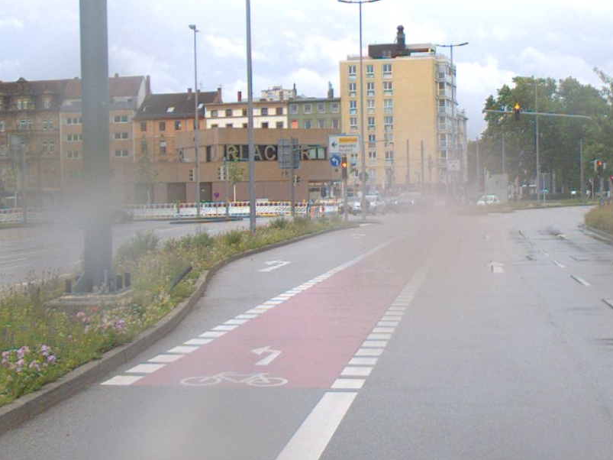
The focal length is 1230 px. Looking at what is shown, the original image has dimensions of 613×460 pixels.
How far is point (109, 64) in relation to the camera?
1520 cm

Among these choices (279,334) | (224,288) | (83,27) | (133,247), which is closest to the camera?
(279,334)

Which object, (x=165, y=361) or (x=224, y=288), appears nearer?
(x=165, y=361)

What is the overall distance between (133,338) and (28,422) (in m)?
3.75

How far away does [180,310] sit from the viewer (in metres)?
16.1

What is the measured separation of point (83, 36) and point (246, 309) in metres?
4.35

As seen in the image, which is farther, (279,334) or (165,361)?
(279,334)

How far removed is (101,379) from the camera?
415 inches

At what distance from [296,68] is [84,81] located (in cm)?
4941

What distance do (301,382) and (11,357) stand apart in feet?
7.64

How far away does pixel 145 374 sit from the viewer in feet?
36.0

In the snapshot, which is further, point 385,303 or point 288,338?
point 385,303

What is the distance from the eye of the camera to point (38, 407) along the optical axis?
29.0ft

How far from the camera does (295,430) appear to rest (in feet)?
27.5

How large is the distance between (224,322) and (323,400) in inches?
246

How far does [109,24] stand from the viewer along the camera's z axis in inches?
601

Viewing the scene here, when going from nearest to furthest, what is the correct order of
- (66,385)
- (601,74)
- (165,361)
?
(66,385)
(165,361)
(601,74)

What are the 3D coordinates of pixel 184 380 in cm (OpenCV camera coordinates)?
(-102, 121, 1057)

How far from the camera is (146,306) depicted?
14.7 m

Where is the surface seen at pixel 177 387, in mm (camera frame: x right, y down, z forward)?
(-1053, 1235, 10308)

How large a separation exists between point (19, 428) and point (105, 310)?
4.75 meters

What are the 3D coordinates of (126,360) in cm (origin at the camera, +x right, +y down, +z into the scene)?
(-165, 114, 1157)

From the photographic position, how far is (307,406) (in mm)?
9290
